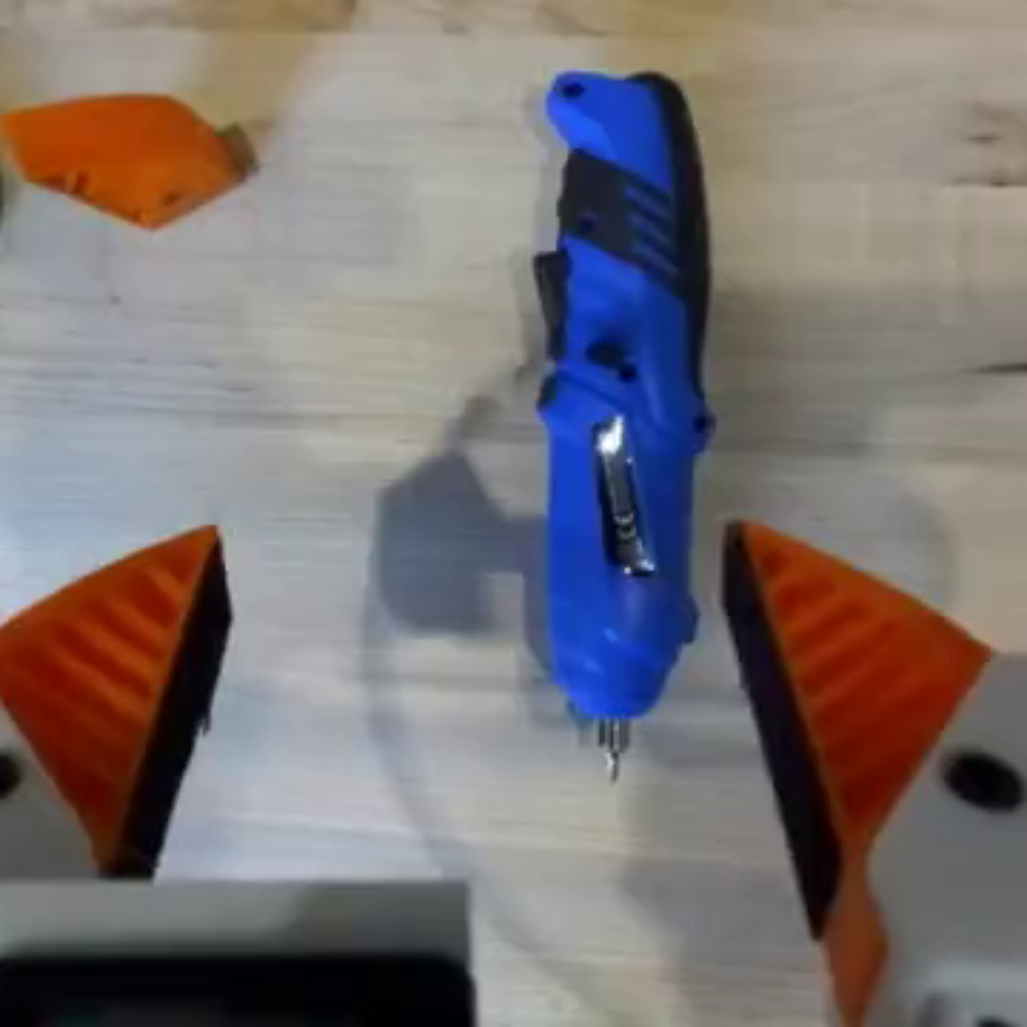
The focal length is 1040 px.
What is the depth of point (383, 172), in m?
0.362
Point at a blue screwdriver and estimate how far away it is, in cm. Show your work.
Pixel: (623, 272)
Edge pixels: (618, 77), (630, 742)
Apparent span = √((630 - 618)² + (742 - 77)²) = 665 px
True span ≈ 22.1 cm
Depth = focal length × true span / apparent span = 1040 × 22.1 / 665 = 34.6 cm
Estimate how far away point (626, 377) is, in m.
0.320
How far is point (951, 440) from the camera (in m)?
0.351
